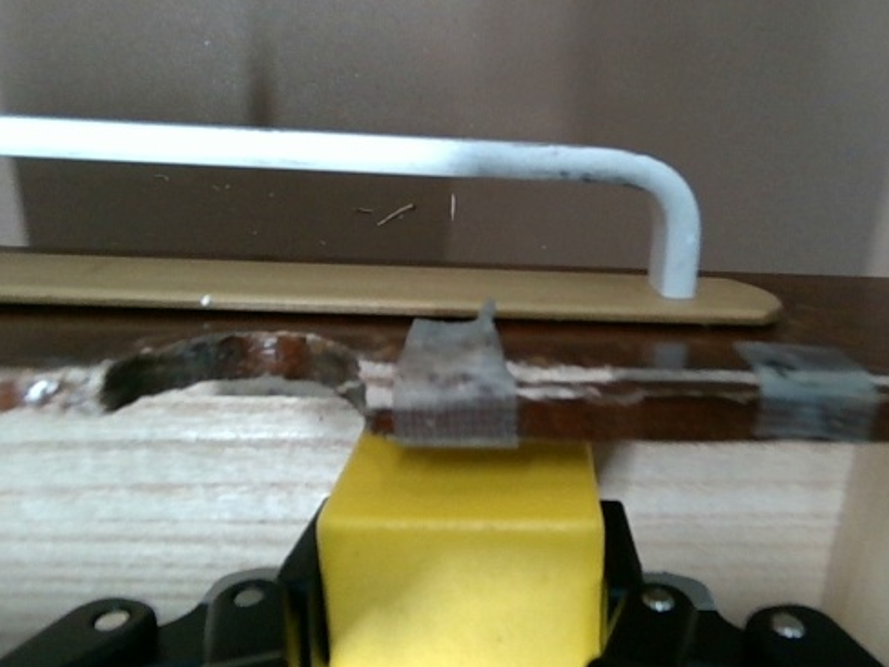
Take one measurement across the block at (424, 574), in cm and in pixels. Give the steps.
Physical size ≈ 5.0 cm
Edges: (321, 574), (603, 574)
Size in pixels = 603 − 321 = 282 px
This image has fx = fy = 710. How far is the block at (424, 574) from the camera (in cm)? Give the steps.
Depth = focal length × physical size ÷ size in pixels = 710 × 5.0 ÷ 282 = 12.6 cm
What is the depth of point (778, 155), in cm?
29.8
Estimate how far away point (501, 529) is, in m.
0.121
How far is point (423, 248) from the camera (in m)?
0.297
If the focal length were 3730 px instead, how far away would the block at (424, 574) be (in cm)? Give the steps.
Depth = focal length × physical size ÷ size in pixels = 3730 × 5.0 ÷ 282 = 66.1 cm
